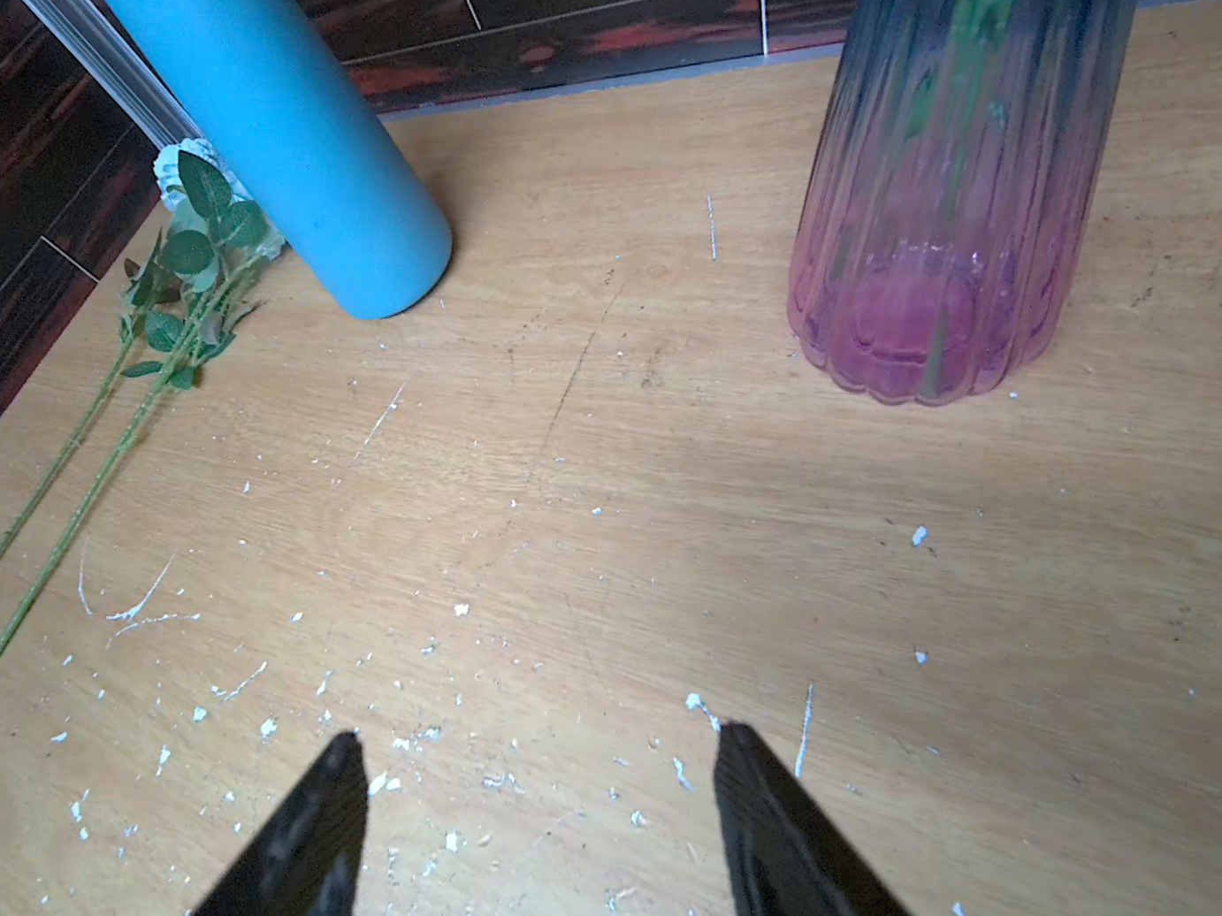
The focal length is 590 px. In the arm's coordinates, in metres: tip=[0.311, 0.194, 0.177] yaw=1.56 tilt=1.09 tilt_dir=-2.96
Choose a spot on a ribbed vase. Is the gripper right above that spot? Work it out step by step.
Ribbed vase: at (943, 172)
Going straight down, the gripper lands at: (683, 816)
Offset right in the image: about 0.123 m
Offset up in the image: about 0.162 m
Image right, in the arm's axes = (cos(yaw), sin(yaw)) = (cos(1.56), sin(1.56)) = (0.011, 1.000)
Image up, in the arm's axes = (-sin(yaw), cos(yaw)) = (-1.000, 0.011)
Move = offset right * image right + offset up * image up = 0.123 * (0.011, 1.000) + 0.162 * (-1.000, 0.011) = (-0.161, 0.125) m
New position = tip + move = (0.311, 0.194) + (-0.161, 0.125) = (0.150, 0.319) m
Length of the move = sqrt((-0.161)^2 + 0.125^2) = 0.204 m
Lined up (within 0.02 m)? 0.204 >= 0.02, so no
